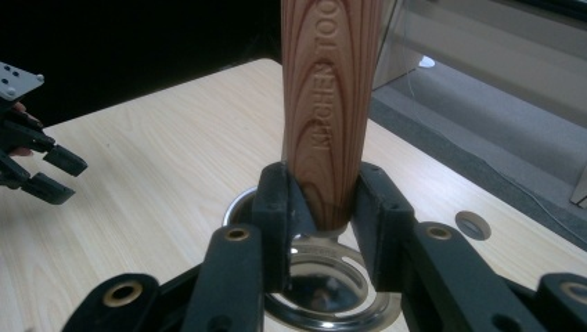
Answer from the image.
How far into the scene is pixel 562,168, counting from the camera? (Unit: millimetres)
1672

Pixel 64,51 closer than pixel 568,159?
Yep

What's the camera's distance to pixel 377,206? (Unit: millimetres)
78

